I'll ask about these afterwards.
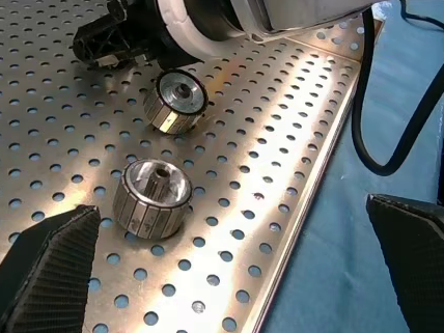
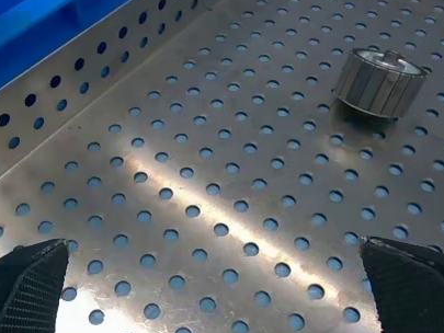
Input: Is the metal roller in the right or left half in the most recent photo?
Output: right
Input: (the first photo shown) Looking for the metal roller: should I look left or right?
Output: left
